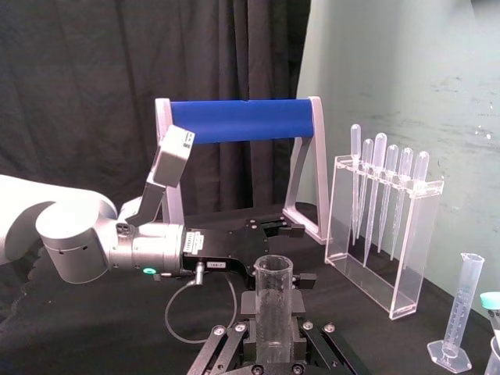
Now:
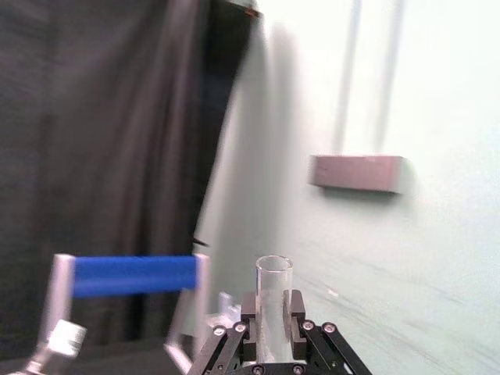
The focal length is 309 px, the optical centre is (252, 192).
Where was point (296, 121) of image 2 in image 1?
out of view
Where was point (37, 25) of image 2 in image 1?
out of view
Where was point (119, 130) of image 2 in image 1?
out of view
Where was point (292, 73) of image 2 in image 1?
out of view
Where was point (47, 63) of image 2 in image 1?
out of view
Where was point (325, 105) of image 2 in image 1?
out of view
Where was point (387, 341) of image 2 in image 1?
out of view
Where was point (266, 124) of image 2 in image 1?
out of view
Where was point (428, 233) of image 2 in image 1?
out of view
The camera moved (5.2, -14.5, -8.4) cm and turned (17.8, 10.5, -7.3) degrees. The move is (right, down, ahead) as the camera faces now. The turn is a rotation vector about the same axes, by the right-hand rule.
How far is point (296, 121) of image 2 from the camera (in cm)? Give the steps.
In image 1: out of view, so can't triangulate
Depth by eye ≈ 118.8 cm
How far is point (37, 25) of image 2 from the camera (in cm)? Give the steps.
In image 1: out of view, so can't triangulate
Depth by eye ≈ 103.6 cm
